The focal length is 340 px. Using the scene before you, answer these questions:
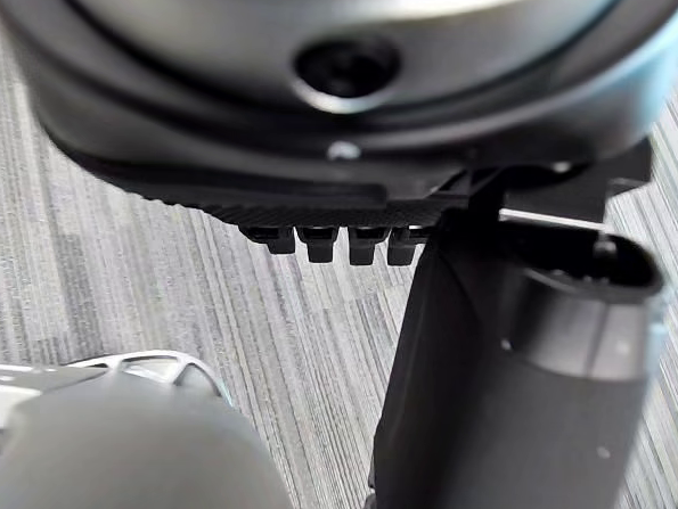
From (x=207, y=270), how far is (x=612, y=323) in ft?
1.757

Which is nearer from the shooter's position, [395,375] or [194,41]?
[194,41]

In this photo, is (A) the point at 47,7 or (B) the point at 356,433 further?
(B) the point at 356,433

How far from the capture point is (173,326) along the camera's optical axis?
496mm

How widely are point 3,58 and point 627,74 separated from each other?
0.728 m

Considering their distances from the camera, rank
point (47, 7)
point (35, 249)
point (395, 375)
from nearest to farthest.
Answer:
point (47, 7) < point (395, 375) < point (35, 249)

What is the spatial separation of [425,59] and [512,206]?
0.022m

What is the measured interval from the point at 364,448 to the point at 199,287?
0.370 m

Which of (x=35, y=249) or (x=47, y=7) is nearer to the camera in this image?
(x=47, y=7)

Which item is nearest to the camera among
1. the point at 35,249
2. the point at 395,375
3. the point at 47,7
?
the point at 47,7

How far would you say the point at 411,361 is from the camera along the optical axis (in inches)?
2.16

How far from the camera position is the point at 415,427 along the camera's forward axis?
0.052 m

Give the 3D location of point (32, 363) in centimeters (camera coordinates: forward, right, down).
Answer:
(44.7, -40.2, 14.4)

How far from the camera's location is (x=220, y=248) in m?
0.530

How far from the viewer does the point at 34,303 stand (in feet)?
1.509

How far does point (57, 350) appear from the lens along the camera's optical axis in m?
0.457

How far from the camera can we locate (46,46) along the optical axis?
0.137 ft

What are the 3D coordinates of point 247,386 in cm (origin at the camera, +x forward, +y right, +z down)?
(51.1, -13.8, 20.2)

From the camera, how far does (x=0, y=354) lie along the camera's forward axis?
1.442 ft

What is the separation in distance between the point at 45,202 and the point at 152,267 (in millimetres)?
163

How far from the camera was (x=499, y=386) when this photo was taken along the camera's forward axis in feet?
0.133

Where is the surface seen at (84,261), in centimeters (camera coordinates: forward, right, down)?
(48.2, -35.3, 1.1)
